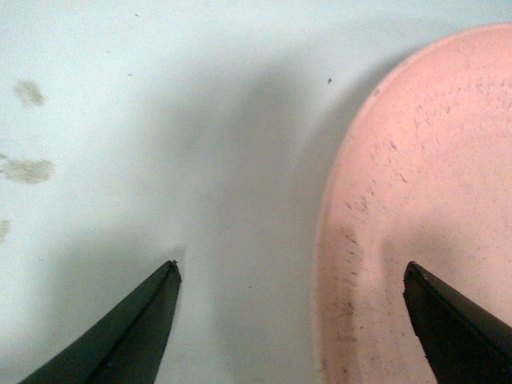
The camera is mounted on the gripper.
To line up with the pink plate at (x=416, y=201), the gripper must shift right.
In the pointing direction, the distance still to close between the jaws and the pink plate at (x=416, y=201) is 32 mm.
